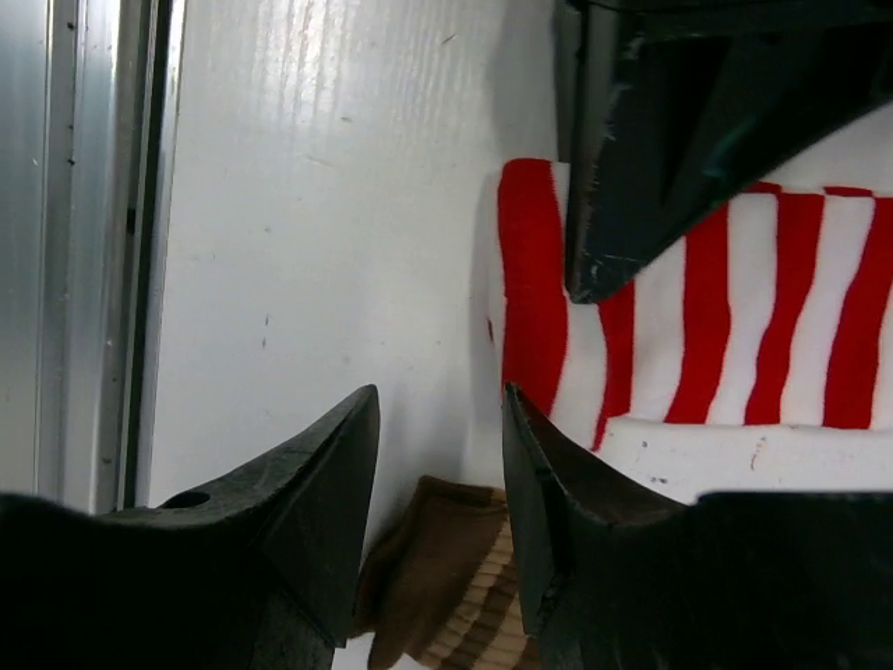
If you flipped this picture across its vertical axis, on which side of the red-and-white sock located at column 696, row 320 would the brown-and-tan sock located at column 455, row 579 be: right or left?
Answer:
Right.
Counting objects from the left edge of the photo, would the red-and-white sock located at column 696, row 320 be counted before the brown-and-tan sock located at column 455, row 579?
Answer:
No.
